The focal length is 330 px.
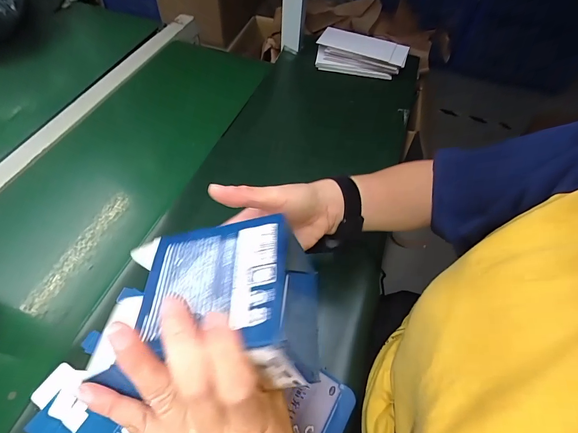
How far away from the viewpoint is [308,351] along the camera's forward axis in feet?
0.713

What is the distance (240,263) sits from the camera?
0.629ft

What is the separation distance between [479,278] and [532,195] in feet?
0.248

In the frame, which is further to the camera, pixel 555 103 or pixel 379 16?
pixel 555 103

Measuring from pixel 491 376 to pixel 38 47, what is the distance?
1.040 meters

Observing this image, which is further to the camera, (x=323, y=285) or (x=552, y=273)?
(x=323, y=285)

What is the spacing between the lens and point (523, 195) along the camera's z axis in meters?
0.255

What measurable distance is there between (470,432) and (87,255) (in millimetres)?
449

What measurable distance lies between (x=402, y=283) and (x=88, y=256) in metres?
0.795

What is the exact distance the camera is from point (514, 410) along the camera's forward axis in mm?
194

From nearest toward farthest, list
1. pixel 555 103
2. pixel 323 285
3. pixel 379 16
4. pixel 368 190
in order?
1. pixel 368 190
2. pixel 323 285
3. pixel 379 16
4. pixel 555 103

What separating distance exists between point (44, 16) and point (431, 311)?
3.307 feet

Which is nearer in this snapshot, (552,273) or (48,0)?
(552,273)

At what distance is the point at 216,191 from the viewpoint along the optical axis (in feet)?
0.817

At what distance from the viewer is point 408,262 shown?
932mm

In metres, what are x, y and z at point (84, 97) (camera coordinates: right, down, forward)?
(-0.373, -0.217, 0.596)

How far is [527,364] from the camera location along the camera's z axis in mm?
199

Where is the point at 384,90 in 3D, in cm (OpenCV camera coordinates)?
(20.5, -26.9, 69.8)

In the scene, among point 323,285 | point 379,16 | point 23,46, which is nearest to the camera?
point 323,285

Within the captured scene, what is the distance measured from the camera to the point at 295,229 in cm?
30.7

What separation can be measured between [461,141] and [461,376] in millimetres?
1680

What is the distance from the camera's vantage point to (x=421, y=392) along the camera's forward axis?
9.94 inches

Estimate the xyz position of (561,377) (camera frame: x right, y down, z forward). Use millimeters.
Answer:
(155, 91, 186)
